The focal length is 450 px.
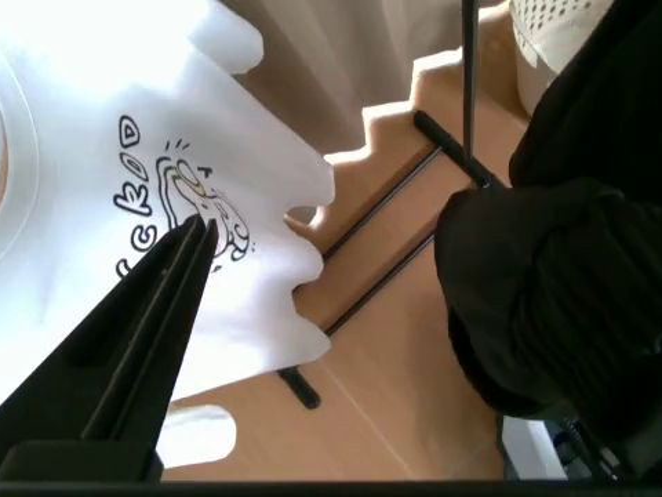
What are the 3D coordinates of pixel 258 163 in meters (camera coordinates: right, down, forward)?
(-0.110, -0.131, 0.699)

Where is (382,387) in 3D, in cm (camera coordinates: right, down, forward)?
(13.9, 36.9, 120.2)

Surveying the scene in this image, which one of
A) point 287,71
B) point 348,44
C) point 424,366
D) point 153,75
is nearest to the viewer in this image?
point 153,75

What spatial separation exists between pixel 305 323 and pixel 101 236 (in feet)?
1.77

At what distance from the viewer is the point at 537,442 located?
820 mm

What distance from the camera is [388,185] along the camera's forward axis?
1275mm

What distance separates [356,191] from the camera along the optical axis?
130.0 centimetres

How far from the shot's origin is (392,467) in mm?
1164

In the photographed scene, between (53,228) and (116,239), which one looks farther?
(116,239)

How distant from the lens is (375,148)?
1.30 meters

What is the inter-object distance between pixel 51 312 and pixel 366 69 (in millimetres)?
911

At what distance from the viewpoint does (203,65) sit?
529 mm

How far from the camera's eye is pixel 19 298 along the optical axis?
324 mm

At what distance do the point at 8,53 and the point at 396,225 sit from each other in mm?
1016

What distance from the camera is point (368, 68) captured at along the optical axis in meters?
1.06

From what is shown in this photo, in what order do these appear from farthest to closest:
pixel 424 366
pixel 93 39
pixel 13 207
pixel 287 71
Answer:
1. pixel 424 366
2. pixel 287 71
3. pixel 93 39
4. pixel 13 207

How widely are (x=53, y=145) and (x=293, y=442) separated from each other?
1.09 meters

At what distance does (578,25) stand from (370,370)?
3.479 feet

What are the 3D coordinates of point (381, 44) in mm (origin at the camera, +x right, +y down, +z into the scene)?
(110, -442, 974)

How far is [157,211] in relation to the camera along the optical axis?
0.46 metres

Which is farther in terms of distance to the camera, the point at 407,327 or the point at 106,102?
the point at 407,327

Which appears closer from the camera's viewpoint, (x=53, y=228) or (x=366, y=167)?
(x=53, y=228)

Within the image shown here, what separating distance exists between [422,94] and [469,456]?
3.221ft
